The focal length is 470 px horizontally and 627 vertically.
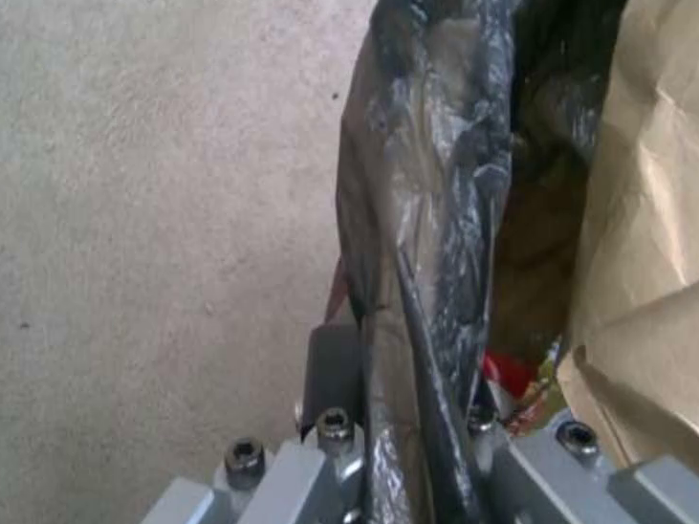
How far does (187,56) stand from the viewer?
470 millimetres

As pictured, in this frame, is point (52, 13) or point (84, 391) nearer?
point (84, 391)

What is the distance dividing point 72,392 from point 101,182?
143 millimetres

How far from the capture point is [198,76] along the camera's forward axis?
18.39 inches

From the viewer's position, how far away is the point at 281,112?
477 mm

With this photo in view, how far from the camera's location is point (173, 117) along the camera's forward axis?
447mm

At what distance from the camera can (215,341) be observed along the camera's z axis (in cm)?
39.1

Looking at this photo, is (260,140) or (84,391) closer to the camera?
(84,391)

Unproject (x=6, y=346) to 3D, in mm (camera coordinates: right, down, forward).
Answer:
(-263, 48, 343)

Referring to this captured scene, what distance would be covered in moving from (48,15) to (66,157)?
123 millimetres

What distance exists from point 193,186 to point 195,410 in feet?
0.51

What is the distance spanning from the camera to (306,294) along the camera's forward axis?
0.43 m

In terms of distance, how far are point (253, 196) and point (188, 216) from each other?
0.06 meters

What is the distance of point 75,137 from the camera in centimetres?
41.6

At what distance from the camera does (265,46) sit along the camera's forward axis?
49.6cm

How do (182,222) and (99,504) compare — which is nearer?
(99,504)

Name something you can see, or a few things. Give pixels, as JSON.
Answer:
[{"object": "dark bag liner", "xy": [428, 185]}, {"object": "crumpled brown paper bag", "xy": [695, 185]}, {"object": "red packet", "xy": [509, 373]}]

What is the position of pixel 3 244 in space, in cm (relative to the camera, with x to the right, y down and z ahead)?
(-28.3, -1.1, 36.9)
